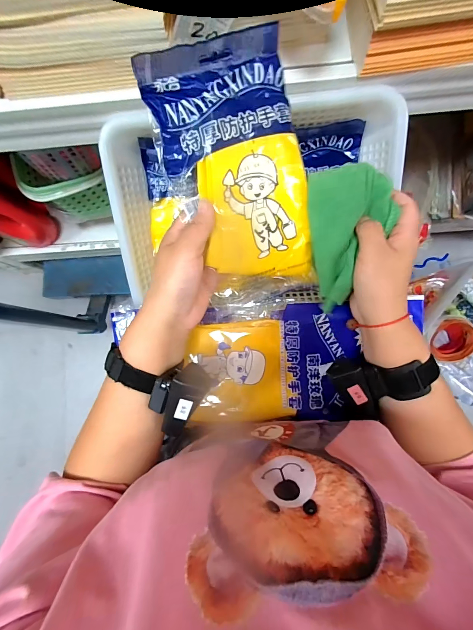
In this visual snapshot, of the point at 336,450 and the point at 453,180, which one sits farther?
the point at 453,180

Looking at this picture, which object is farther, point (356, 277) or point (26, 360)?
point (26, 360)

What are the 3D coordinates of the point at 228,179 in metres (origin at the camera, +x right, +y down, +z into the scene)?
(-0.007, -0.122, 0.273)

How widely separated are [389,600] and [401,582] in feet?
0.038

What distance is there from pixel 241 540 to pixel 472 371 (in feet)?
2.342

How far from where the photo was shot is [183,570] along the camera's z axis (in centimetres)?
16.6

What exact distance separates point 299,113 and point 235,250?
17.8 centimetres

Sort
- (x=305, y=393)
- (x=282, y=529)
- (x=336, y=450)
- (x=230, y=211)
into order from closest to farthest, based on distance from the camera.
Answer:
(x=282, y=529) → (x=336, y=450) → (x=230, y=211) → (x=305, y=393)

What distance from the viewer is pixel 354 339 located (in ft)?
1.201

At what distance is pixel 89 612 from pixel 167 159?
0.302m

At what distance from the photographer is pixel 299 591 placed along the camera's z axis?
15.7cm

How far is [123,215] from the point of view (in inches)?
15.26

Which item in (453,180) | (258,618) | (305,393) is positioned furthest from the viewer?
(453,180)

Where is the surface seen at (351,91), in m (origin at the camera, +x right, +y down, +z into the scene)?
(0.119, -0.232, 0.317)

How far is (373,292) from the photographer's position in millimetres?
299

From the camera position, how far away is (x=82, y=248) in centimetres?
79.3

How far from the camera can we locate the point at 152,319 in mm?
270

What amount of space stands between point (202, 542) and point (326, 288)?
24.8cm

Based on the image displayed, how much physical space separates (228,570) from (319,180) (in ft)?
1.024

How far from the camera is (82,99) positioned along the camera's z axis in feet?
1.239

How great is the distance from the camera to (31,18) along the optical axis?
0.297 meters

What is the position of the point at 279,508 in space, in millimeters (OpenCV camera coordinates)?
(28, 127, 200)
